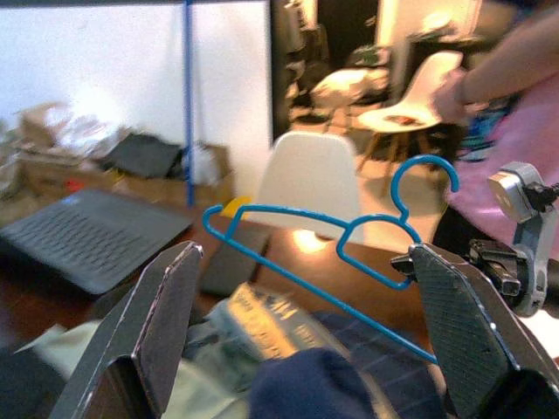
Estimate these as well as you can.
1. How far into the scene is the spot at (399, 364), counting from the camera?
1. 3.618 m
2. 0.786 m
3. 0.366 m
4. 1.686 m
3. 0.366 m
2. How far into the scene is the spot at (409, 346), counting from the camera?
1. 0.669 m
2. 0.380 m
2. 0.380 m
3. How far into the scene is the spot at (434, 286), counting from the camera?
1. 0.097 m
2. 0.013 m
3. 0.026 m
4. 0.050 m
1. 0.097 m
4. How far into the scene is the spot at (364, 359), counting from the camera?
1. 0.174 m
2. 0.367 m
2. 0.367 m
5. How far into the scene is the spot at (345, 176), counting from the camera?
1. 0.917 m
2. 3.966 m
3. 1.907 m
1. 0.917 m
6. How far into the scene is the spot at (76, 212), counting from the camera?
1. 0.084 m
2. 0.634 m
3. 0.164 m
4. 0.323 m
2. 0.634 m
